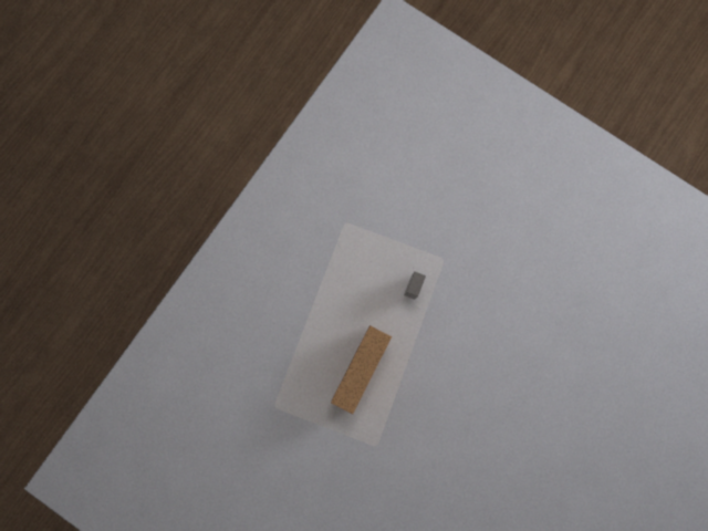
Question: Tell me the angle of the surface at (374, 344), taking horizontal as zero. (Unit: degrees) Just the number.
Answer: 0

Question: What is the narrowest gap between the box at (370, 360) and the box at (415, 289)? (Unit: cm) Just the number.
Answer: 8.4

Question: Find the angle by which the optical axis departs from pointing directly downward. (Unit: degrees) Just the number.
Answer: 8

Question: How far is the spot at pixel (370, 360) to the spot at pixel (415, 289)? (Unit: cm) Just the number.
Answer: 15.1

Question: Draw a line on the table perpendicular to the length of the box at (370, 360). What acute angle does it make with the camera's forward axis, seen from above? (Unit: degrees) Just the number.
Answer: 63

